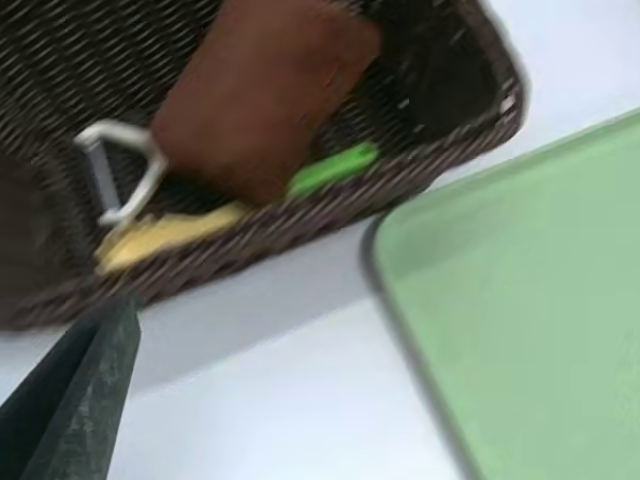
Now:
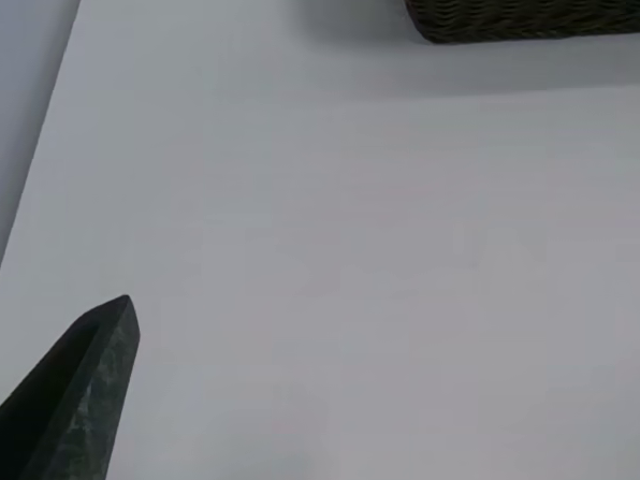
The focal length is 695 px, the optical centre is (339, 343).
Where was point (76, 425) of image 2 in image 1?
on the gripper
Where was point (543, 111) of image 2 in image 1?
[245, 379]
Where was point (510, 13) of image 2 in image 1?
[175, 281]
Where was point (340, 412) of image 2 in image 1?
out of view
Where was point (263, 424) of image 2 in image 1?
out of view
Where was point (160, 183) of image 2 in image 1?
out of view
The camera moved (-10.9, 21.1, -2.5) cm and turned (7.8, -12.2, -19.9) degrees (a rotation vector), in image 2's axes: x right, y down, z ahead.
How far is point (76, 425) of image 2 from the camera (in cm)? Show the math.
In image 1: it moves with the camera, so can't triangulate
Depth ≈ 9.2 cm
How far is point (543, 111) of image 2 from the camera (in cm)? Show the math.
In image 1: (245, 379)
Lens distortion: small
With the camera's turn undone = (245, 379) rotated by (-7.8, 12.2, 19.9) degrees = (367, 464)
Parallax in y = 464 - 111 = 353 px
Pixels from centre = 464 - 343 = 121 px
Depth = (focal length × move down - pixels from centre × move ahead) / parallax = (695 × 21.1 - 121 × (-2.5)) / 353 = (14664.5 - (-302.5)) / 353 = 14967 / 353 = 42.4 cm
